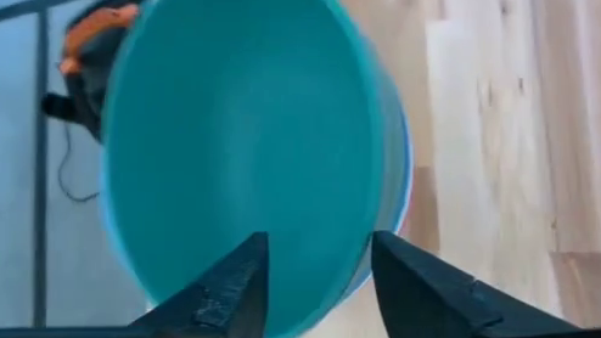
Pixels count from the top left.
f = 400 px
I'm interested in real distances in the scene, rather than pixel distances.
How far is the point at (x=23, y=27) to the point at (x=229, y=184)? 203 cm
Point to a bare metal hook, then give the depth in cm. not in the image
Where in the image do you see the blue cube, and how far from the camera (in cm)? can't see any blue cube
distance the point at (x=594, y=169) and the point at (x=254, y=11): 34 cm
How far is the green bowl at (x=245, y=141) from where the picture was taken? 20 cm
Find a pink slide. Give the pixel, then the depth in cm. not in view
